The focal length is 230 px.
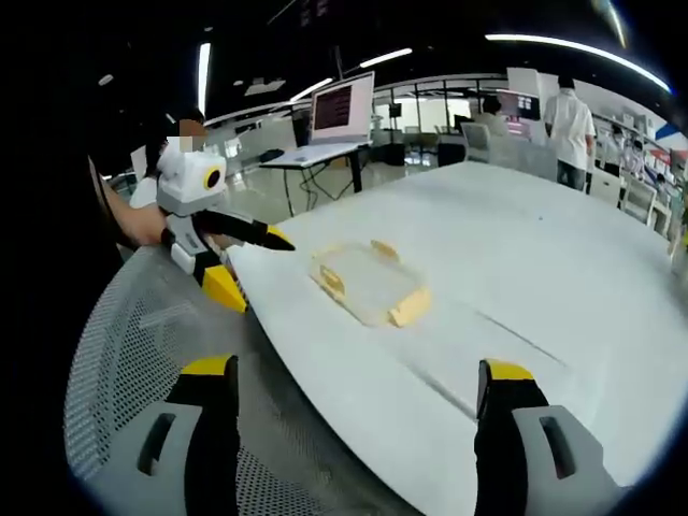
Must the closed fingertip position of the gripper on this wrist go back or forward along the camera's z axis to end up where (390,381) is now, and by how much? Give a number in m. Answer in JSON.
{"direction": "forward", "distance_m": 0.065}

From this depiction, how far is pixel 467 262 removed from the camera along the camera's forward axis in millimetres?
323

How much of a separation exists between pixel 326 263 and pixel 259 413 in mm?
253

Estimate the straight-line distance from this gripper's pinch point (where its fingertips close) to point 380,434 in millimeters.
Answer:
92

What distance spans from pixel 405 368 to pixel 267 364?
15.5 centimetres

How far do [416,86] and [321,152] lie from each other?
5.29m

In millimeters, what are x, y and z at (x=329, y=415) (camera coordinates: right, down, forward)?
(-21, 138, 170)

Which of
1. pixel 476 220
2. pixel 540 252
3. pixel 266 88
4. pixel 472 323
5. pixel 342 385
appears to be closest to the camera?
pixel 342 385

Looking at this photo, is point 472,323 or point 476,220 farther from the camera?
point 476,220

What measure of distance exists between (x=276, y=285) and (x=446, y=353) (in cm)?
26.2

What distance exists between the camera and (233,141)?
13.264 ft

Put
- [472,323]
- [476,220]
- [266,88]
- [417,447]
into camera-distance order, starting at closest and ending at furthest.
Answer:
1. [417,447]
2. [472,323]
3. [476,220]
4. [266,88]

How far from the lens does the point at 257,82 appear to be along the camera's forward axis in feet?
12.00

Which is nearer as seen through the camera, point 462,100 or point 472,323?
point 472,323

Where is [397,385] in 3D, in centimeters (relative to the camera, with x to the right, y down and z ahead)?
(4.1, 11.5, 18.8)

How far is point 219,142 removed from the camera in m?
3.97

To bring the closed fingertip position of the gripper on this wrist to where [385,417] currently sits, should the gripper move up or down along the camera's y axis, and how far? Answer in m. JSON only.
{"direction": "down", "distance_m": 0.080}

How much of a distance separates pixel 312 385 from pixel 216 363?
0.14m

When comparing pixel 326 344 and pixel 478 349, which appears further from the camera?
pixel 326 344

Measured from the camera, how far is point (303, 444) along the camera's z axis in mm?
153

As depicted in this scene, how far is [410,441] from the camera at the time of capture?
0.14 meters

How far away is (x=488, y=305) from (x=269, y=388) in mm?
274

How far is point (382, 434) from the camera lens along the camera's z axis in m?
0.15

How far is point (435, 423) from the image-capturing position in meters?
0.15

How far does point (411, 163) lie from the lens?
431.1 cm

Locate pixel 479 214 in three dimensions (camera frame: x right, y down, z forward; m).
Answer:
(0.293, -0.109, 0.461)

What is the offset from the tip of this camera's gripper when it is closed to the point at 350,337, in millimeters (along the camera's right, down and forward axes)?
(-13, 29, 118)
